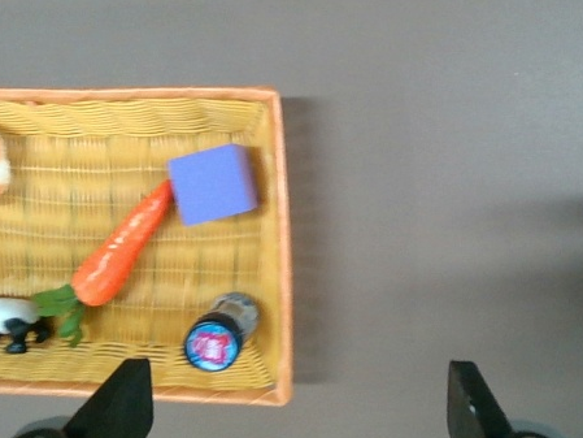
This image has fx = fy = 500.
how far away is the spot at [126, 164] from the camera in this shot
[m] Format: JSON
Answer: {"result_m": 0.518}
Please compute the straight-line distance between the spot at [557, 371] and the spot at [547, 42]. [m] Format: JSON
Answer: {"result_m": 0.324}
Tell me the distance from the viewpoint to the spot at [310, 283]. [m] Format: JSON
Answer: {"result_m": 0.508}
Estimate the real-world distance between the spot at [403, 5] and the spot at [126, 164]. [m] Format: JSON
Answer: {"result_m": 0.315}
